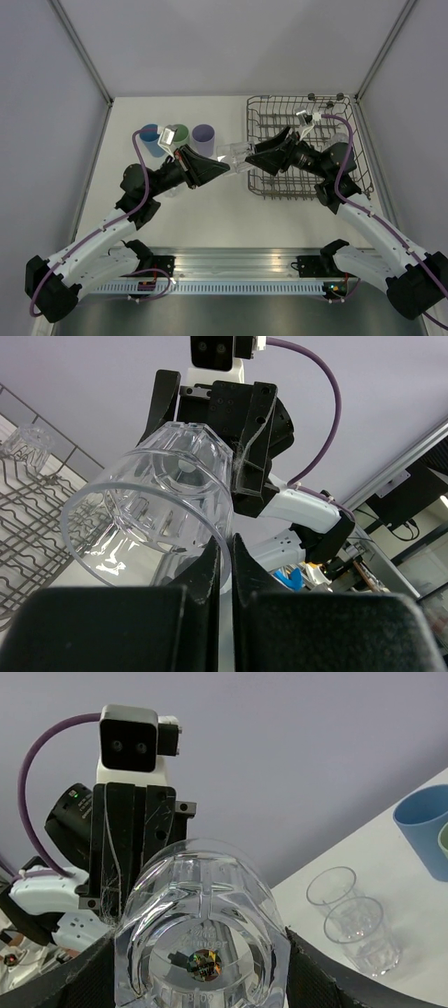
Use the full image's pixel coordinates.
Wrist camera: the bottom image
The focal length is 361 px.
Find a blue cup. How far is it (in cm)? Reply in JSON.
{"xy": [430, 829], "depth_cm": 47.8}
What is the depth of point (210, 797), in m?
0.769
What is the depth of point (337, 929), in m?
0.606
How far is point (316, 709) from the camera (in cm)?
70.8
